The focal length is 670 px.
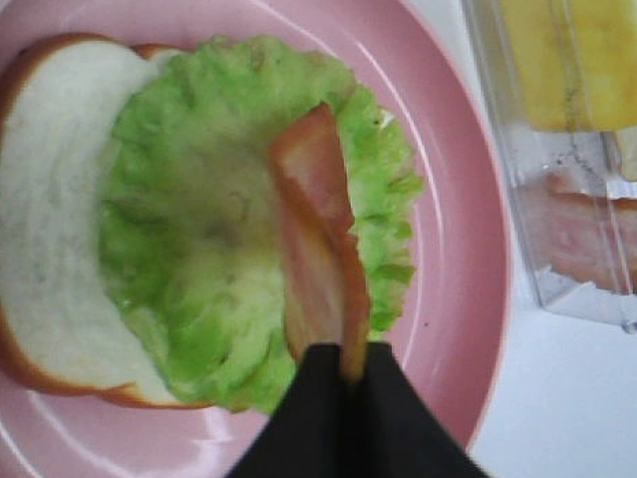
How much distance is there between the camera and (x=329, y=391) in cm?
9.9

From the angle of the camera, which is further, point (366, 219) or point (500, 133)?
point (500, 133)

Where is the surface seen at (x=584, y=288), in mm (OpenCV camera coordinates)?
(124, 23, 314)

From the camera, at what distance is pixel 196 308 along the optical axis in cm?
18.6

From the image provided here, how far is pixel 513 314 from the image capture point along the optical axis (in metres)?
0.327

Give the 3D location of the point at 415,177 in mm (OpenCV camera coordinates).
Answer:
(35, -22, 239)

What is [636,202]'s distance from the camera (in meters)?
0.279

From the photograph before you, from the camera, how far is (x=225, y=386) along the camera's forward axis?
0.195m

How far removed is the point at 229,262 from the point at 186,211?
2.0 cm

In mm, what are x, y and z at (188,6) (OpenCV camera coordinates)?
(-41, -73, 211)

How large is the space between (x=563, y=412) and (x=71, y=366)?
0.264m

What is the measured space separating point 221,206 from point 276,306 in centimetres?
3.6

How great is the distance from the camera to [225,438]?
0.219 meters

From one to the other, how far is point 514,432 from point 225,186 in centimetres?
20.7

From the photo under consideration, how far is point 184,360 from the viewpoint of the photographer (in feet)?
0.604

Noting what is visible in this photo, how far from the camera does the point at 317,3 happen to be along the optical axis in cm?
23.3

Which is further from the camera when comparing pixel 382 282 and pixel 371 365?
pixel 382 282

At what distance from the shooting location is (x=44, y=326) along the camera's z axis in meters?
0.169

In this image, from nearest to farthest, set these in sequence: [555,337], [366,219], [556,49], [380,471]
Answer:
[380,471] < [366,219] < [556,49] < [555,337]

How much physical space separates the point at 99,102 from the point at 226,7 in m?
0.064

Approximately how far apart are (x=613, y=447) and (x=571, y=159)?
0.180 metres

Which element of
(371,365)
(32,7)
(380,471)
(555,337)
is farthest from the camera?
(555,337)

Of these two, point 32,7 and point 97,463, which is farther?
point 97,463
